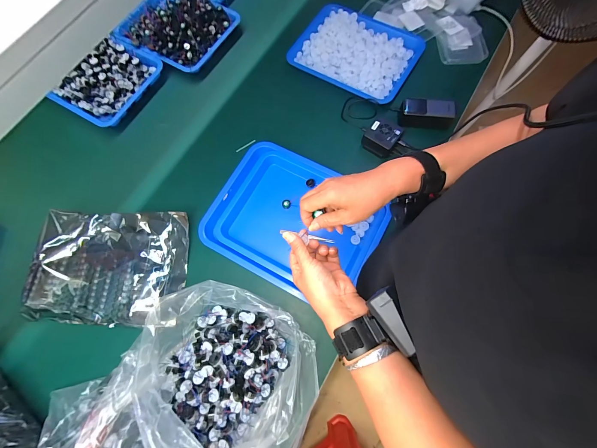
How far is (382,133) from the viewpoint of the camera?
0.647 meters

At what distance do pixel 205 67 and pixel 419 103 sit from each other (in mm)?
614

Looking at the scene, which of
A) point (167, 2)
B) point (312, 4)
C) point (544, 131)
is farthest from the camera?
point (312, 4)

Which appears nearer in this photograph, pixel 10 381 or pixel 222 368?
pixel 222 368

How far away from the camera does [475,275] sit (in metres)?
0.203

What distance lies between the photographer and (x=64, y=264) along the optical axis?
0.574 metres

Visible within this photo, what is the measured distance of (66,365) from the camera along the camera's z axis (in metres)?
0.639

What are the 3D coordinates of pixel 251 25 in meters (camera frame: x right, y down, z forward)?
(-0.146, -0.610, 0.797)

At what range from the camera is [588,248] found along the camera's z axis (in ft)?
0.518

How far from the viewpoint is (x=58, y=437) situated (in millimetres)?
483

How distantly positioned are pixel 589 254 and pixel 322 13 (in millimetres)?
885

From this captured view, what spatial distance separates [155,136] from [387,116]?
2.173 feet

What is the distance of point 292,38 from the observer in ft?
2.812

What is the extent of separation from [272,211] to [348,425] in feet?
3.486

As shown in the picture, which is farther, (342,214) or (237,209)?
(237,209)

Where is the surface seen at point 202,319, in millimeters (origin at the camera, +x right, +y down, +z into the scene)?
(-203, 202, 545)

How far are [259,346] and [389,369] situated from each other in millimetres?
304

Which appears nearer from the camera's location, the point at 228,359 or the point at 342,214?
the point at 342,214

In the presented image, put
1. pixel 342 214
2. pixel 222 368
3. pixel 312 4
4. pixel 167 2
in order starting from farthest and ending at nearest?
1. pixel 312 4
2. pixel 167 2
3. pixel 222 368
4. pixel 342 214

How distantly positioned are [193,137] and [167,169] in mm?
128

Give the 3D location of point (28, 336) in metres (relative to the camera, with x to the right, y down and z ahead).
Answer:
(-0.656, 0.272, 0.629)

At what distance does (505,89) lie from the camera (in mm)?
915

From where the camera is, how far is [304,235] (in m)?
0.391
